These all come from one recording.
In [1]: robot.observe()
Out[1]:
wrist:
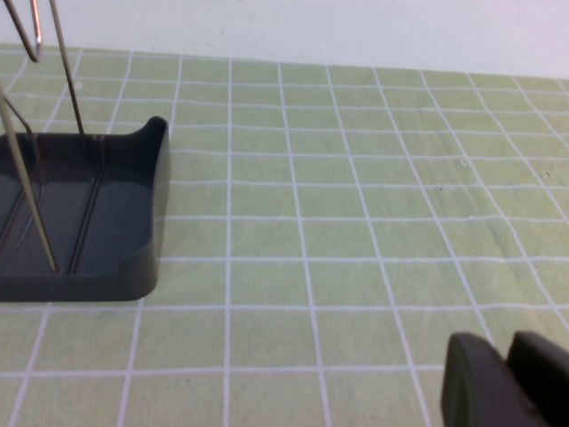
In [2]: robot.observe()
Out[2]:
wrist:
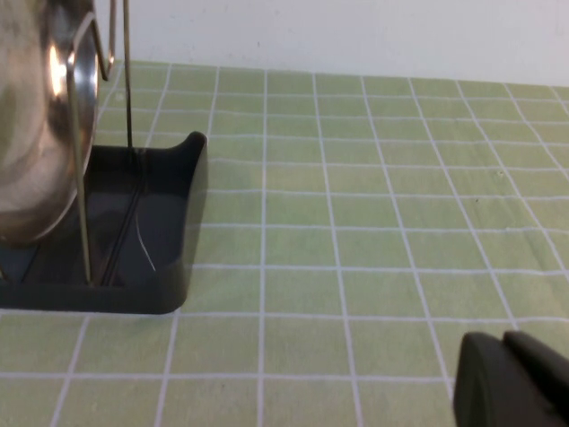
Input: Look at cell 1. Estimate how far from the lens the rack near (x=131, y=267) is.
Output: 30.0 cm
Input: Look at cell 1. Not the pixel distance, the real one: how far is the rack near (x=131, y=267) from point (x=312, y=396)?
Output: 12.1 cm
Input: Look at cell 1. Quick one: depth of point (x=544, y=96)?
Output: 59.0 cm
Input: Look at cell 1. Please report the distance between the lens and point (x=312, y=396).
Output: 28.7 cm
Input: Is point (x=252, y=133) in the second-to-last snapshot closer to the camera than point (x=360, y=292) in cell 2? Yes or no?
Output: no
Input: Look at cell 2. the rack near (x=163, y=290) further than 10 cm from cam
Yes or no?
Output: yes
